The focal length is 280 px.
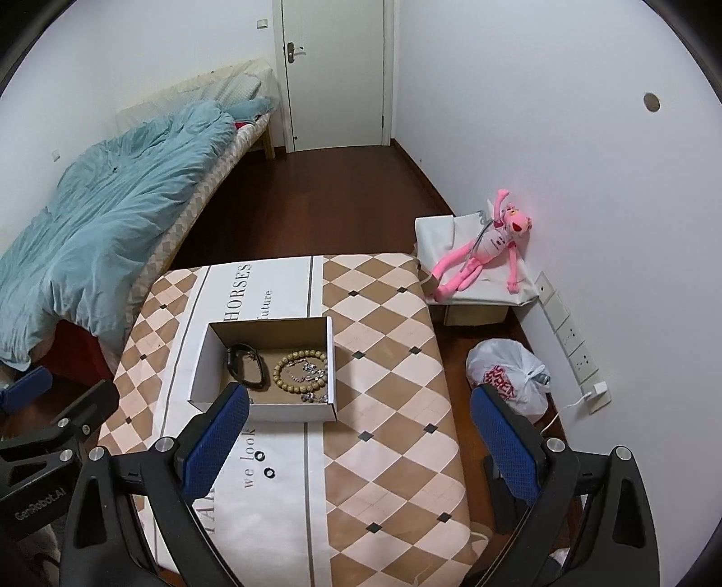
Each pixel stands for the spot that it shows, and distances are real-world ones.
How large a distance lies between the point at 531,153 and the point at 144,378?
1.112 meters

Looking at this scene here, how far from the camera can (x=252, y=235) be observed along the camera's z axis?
53.54 inches

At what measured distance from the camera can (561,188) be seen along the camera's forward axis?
55.9cm

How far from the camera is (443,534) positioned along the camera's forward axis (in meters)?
0.237

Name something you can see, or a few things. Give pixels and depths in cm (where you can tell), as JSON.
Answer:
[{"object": "white plastic bag", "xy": [507, 379], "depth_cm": 63.1}, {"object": "pink plush toy", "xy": [482, 246], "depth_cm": 84.4}, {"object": "table", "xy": [388, 342], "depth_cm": 41.6}, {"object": "wooden bead bracelet", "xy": [300, 372]}, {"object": "open white cardboard box", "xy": [289, 412], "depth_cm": 30.1}, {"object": "black watch", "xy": [246, 365], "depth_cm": 38.9}]

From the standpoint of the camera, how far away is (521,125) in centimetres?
63.4

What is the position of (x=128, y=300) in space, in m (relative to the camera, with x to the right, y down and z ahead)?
(-0.537, -0.015, 0.484)

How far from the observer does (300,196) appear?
5.290 feet

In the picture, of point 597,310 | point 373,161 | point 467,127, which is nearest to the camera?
point 597,310

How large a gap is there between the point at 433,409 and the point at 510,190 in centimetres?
83.0

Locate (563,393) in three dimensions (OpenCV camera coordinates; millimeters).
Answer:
(608, 254, 636)

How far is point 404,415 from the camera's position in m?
0.344

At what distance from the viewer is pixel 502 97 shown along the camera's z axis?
66.8 centimetres

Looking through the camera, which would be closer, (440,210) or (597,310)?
(597,310)

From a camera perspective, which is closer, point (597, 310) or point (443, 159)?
point (597, 310)

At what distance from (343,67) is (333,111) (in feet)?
1.389

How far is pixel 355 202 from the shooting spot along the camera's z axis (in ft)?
5.066

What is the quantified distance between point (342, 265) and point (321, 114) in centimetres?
210.9
